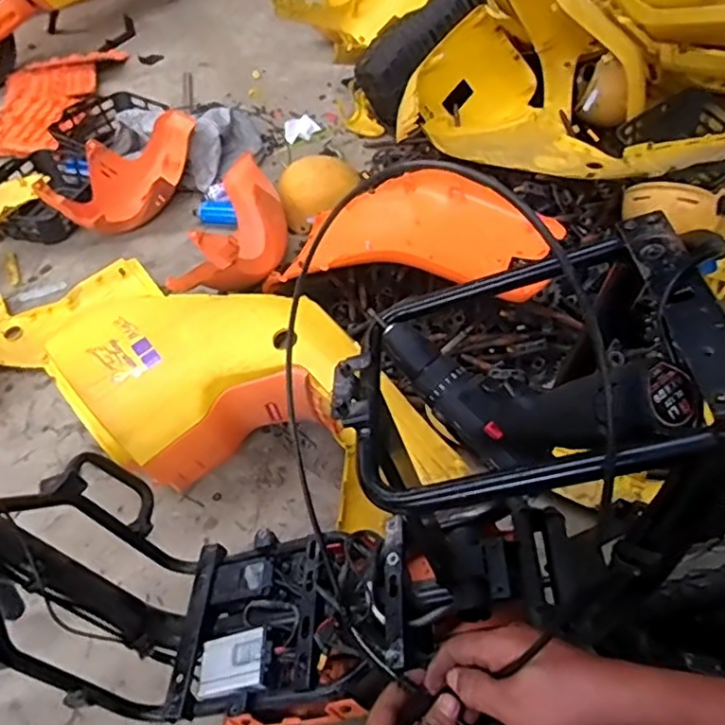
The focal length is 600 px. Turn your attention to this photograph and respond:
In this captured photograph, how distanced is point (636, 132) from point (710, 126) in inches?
7.96

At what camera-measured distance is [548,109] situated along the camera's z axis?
159.4 cm

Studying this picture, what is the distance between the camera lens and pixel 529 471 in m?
0.39

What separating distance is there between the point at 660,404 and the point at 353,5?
223.4 cm

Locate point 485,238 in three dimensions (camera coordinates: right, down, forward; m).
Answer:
(0.263, -0.265, 1.298)

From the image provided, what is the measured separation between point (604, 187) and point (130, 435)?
1.17 m

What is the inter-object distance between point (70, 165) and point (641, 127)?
1.60 m

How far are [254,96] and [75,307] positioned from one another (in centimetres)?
115.2

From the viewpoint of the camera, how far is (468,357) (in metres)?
1.27

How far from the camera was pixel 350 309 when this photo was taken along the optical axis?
1352 mm

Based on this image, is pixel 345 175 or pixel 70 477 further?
pixel 345 175

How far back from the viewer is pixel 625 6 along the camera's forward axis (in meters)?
1.42

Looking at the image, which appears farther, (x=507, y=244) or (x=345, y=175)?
(x=345, y=175)

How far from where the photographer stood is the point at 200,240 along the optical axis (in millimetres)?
1499

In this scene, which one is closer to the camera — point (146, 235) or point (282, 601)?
point (282, 601)

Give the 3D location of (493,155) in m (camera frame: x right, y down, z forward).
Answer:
(0.315, -0.497, 1.451)

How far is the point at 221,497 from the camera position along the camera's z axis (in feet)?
3.72

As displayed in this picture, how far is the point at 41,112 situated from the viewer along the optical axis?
199.3 cm

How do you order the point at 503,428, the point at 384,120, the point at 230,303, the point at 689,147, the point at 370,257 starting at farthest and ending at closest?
the point at 384,120 > the point at 689,147 > the point at 370,257 > the point at 230,303 > the point at 503,428

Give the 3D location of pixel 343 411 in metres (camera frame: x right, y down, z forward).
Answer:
(-0.015, 0.038, 0.473)

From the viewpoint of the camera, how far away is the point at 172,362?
98.2 centimetres

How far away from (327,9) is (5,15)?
1139 millimetres

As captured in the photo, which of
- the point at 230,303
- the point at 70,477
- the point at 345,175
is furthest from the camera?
the point at 345,175
